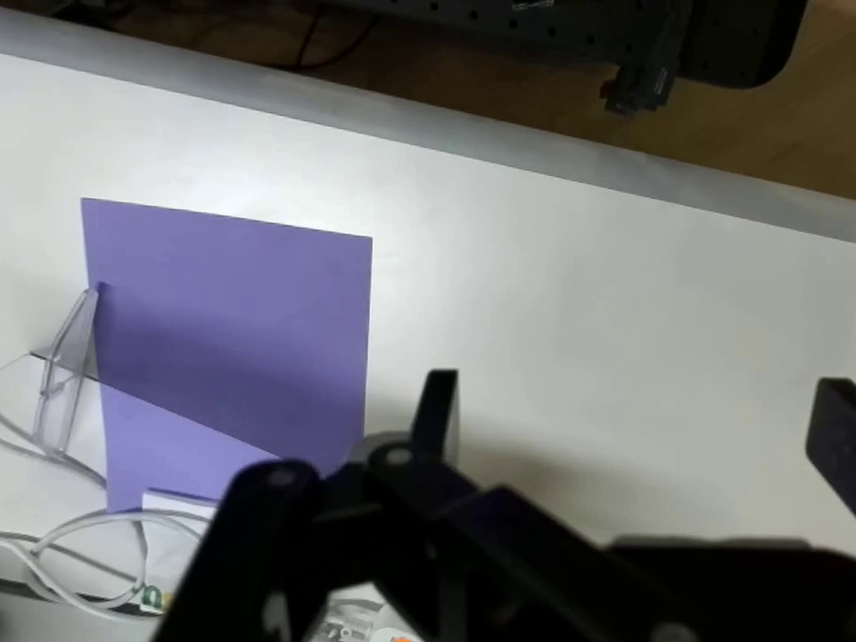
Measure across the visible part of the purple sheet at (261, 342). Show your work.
Physical size ≈ 26.5 cm
Edge pixels: (96, 355), (368, 334)
Size in pixels = sqrt((368 - 96)^2 + (355 - 334)^2) = 273 px
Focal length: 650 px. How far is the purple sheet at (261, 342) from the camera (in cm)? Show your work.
Depth = focal length * physical size / size in pixels = 650 * 26.5 / 273 = 63.1 cm
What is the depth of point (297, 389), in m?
0.636
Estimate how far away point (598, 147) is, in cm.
56.9
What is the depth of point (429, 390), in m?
0.145
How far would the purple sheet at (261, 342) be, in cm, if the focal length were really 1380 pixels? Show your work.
Depth = focal length * physical size / size in pixels = 1380 * 26.5 / 273 = 134.0 cm
